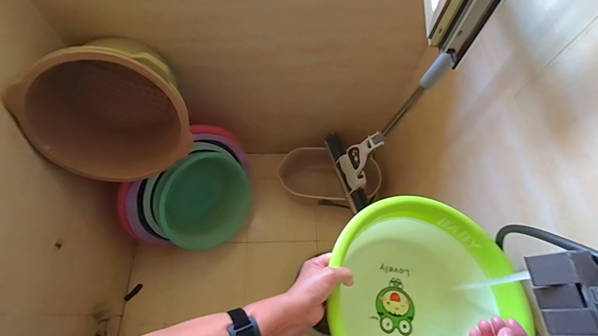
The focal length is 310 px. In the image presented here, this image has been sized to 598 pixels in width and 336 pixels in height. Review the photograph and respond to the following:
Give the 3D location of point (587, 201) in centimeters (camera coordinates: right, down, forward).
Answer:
(41.8, 4.8, 45.0)

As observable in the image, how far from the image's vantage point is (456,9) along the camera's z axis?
1.502 ft

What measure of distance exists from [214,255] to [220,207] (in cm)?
22.5

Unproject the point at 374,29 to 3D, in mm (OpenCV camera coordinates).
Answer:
(231, -427, 952)

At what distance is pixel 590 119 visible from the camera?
444 millimetres

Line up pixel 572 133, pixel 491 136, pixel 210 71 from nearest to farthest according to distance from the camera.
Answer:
pixel 572 133 < pixel 491 136 < pixel 210 71

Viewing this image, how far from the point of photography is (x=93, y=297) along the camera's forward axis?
0.99 metres

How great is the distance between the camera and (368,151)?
988 millimetres

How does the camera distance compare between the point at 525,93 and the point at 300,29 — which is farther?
the point at 300,29

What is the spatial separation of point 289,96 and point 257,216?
0.56 m

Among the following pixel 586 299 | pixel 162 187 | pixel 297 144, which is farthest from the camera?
pixel 297 144

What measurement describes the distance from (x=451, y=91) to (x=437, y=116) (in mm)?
86

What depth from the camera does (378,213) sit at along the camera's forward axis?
0.55m

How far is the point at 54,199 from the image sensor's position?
88.0cm

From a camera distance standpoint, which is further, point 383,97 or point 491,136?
point 383,97

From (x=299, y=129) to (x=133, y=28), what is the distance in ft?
2.33

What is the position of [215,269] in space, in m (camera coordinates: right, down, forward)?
(-0.340, 0.414, 1.259)

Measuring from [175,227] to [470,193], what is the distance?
3.110ft

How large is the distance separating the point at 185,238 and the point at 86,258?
0.31 meters

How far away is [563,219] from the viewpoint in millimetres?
484

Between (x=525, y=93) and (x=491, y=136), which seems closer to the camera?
(x=525, y=93)

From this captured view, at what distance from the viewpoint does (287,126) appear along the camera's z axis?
1384mm

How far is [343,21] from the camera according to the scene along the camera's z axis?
3.107 feet
